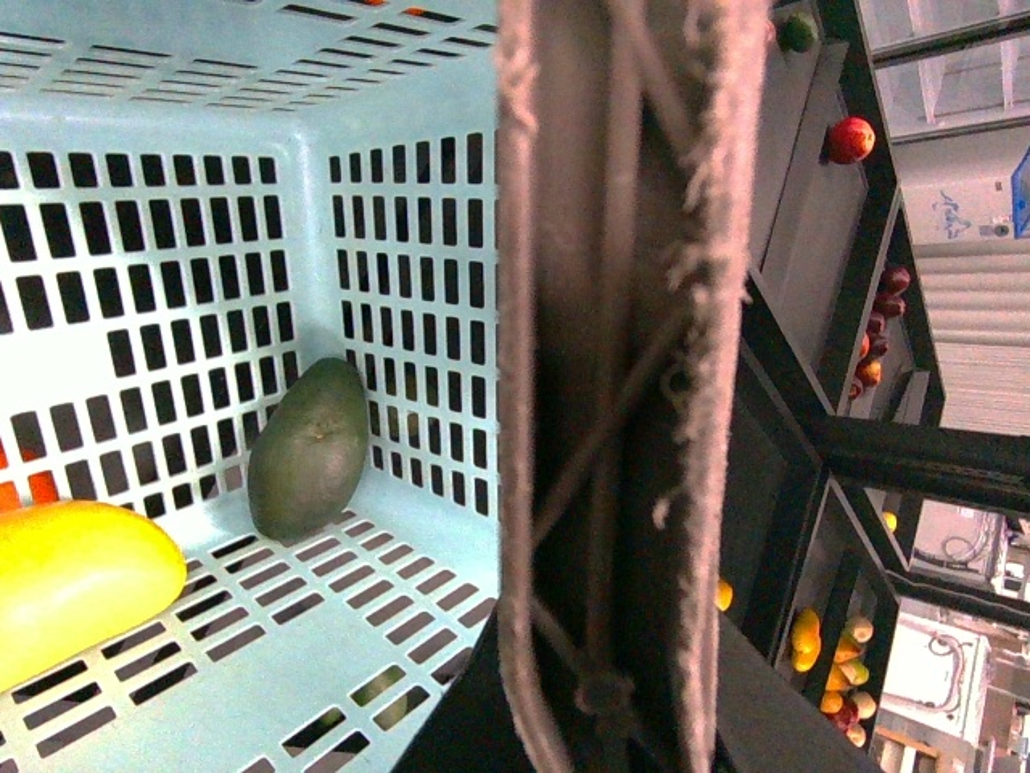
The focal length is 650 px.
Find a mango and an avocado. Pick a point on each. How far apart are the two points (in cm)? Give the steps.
Mango: pixel (71, 585), depth ≈ 23.9 cm
Avocado: pixel (309, 450), depth ≈ 32.8 cm
Gap in the image plane ≈ 7.5 cm
Depth gap = 32.8 - 23.9 = 8.9 cm
Distance = √(gap in the image plane² + depth gap²) = √(7.5² + 8.9²) = 11.6 cm
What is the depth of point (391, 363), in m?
0.330
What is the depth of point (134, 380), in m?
0.289
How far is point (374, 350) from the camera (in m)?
0.333
